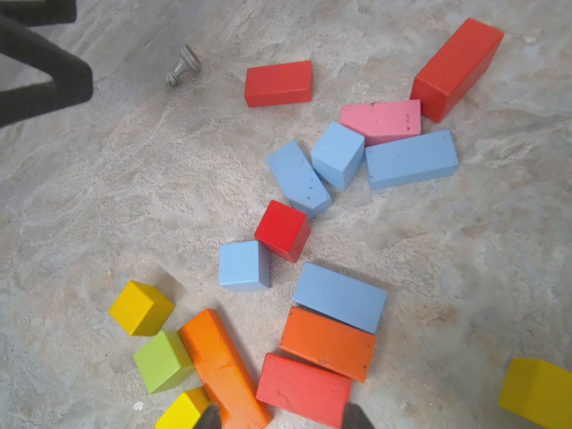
Q1. Picture-wise, does getting the pink block near x=387, y=122 to the blue cube near x=243, y=258 require moving it down or up?
1. down
2. up
A1. 1.

Q2. Across the image, toward the blue cube near x=243, y=258, which way does the blue block near x=352, y=302 need to go? Left or right?
1. left
2. right
A2. 1.

Q3. which way vertically in the image should the gripper go to move toward the brick near x=447, y=77, down or up?
1. down
2. up
A3. 2.

